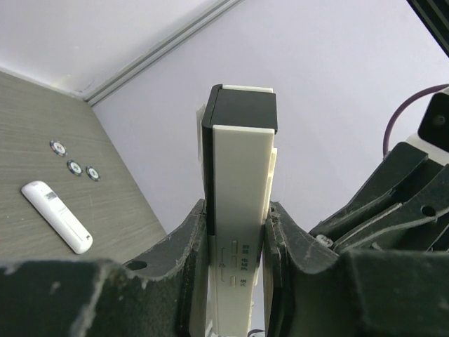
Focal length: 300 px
- how far away is the long white plastic remote control at (x=36, y=191) from the camera in this shot
Reply in plain English.
- 487 mm, roughly.
- How big is the long white plastic remote control at (x=36, y=191) along its longest side? Reply in plain English.
- Maybe 143 mm.
